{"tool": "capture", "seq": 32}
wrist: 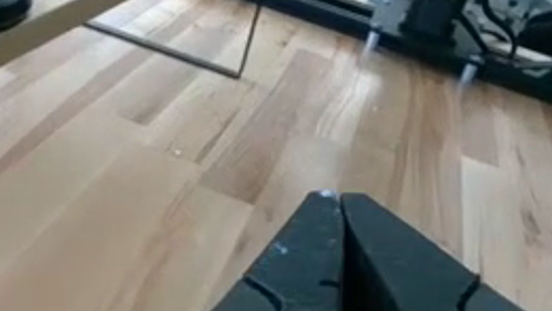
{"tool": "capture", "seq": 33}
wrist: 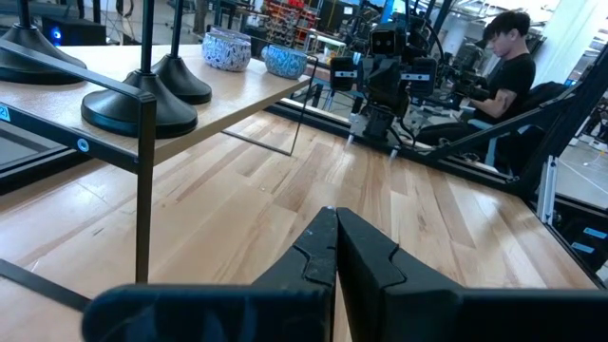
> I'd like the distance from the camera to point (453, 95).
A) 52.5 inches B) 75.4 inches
B)
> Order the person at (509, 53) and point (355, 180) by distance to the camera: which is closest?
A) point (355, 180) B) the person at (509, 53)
A)
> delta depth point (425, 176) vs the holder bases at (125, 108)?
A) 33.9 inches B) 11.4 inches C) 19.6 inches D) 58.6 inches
C)
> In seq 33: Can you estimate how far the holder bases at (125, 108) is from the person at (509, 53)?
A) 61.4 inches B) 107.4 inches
B)
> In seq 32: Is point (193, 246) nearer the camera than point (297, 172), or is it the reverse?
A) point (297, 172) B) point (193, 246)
B)
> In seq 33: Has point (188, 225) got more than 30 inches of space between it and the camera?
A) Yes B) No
B)
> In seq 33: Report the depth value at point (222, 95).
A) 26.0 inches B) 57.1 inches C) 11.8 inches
C)
